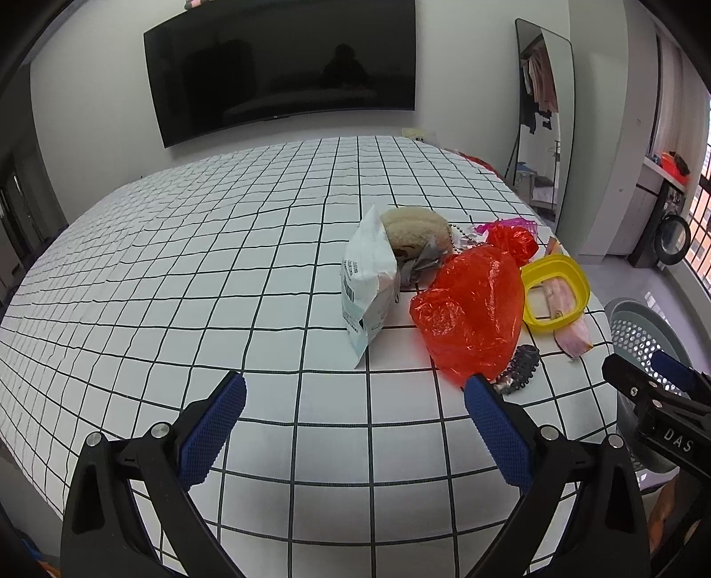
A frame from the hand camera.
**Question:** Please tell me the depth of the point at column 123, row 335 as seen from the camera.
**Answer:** 20.7 centimeters

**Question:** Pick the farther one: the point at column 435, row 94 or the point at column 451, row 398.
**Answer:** The point at column 435, row 94

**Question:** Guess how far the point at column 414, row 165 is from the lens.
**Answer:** 45.7 centimeters

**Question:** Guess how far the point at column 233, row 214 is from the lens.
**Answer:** 35.1 centimeters

